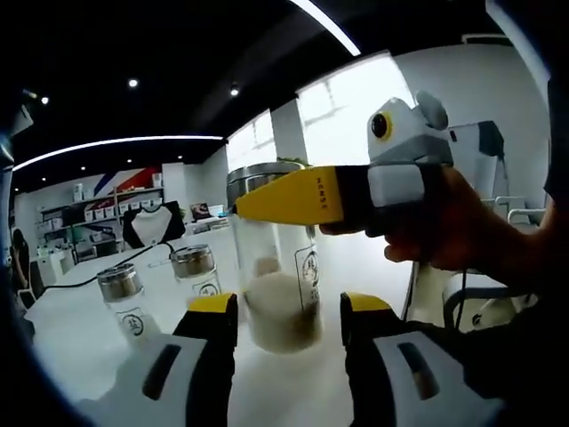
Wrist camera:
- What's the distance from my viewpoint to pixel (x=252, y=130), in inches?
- Somewhere near 139.6in.
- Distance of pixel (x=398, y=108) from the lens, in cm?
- I'd say 11.7cm.
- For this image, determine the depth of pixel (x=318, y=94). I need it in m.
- It's 2.454m away.
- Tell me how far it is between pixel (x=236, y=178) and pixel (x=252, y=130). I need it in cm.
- Best guess: 390.8cm.
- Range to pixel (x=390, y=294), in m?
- Roughly 0.171m.
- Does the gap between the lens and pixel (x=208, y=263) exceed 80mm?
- Yes.
